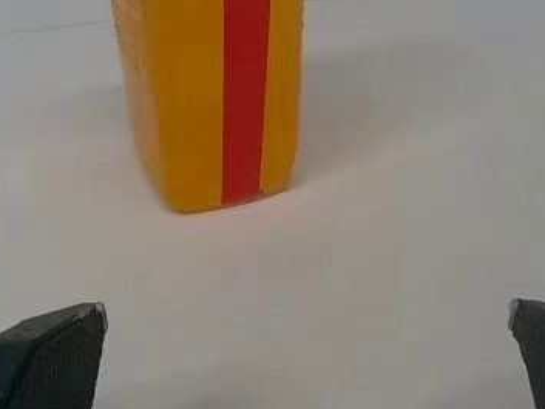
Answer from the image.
### Find the distance between pixel <190, 173> and pixel <255, 354>. Answer in inches. Tell me briefly.
My estimate is 2.2 inches.

### What's the z-distance of pixel <212, 64> from the camera? Answer in inches. Tell me briefly.
Pixel <212, 64> sits about 5.9 inches away.

### what depth is pixel <287, 124> at
Answer in inches. Tell me briefly.
6.7 inches or so.

### How much distance separates the camera from pixel <190, 173>? Answer in inches. Tell me briefly.
Its depth is about 6.5 inches.

### How far is pixel <292, 361> to pixel <178, 79>? Answer in inches. Tell me briefly.
Estimated: 2.8 inches.

